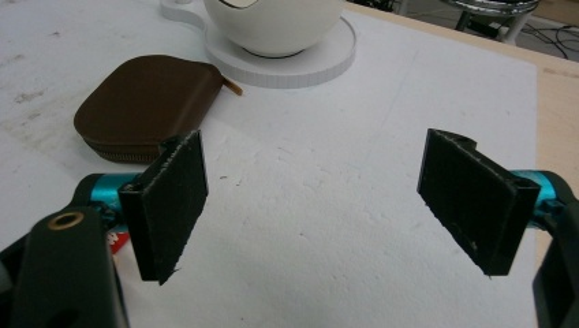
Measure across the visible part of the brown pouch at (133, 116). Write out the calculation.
Real size: about 10.8 cm
Edges: (93, 149), (199, 63)
Size in the image = sqrt((199 - 93)^2 + (149 - 63)^2) = 136 px
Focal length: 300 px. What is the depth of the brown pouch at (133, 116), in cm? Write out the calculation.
Depth = focal length * real size / size in the image = 300 * 10.8 / 136 = 23.8 cm
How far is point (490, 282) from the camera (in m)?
0.172
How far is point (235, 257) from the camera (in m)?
0.177
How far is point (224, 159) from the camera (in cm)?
22.5
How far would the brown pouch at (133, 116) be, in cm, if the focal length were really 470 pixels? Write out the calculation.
Depth = focal length * real size / size in the image = 470 * 10.8 / 136 = 37.3 cm
